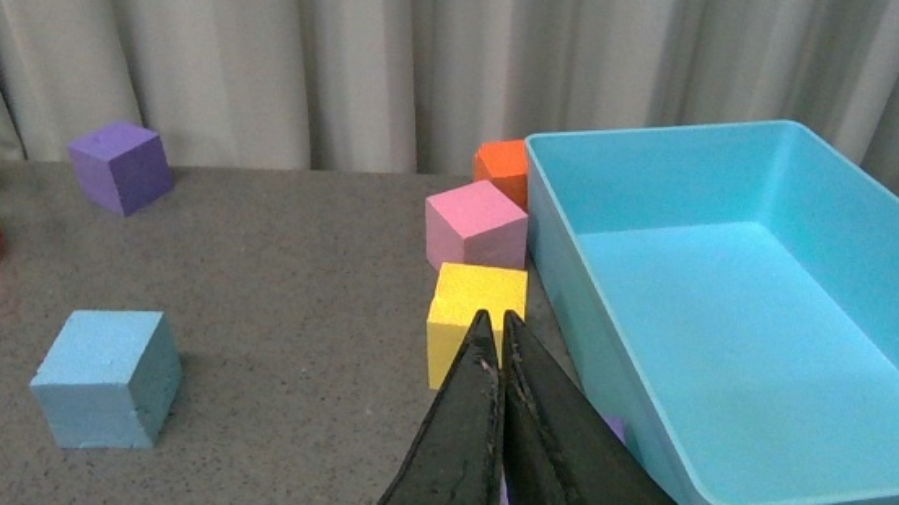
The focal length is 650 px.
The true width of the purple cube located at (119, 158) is 84 mm.
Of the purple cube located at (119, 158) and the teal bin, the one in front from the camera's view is the teal bin.
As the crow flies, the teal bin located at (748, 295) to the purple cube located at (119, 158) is 549 mm.
